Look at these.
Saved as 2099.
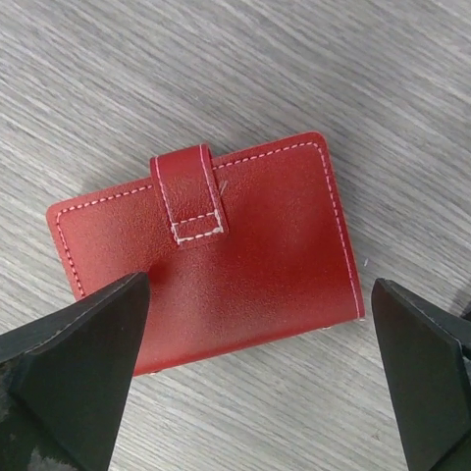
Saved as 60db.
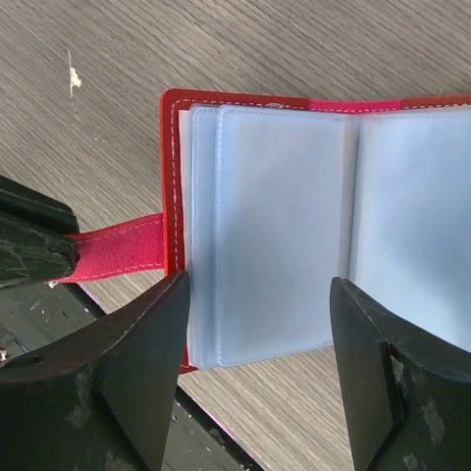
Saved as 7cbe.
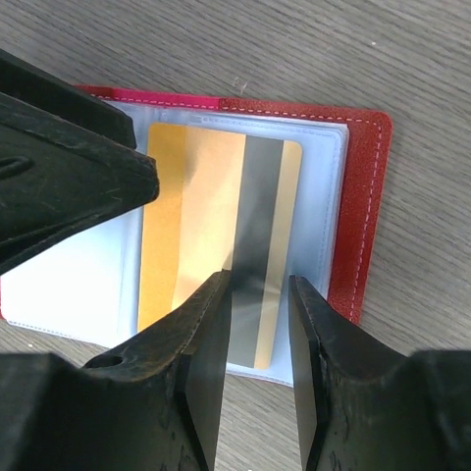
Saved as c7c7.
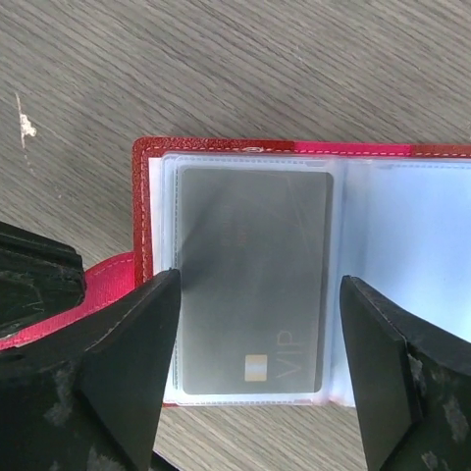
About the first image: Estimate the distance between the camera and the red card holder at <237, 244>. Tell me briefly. It's about 6.1 inches away.
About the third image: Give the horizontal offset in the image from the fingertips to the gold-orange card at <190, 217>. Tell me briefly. My estimate is 0.9 inches left.
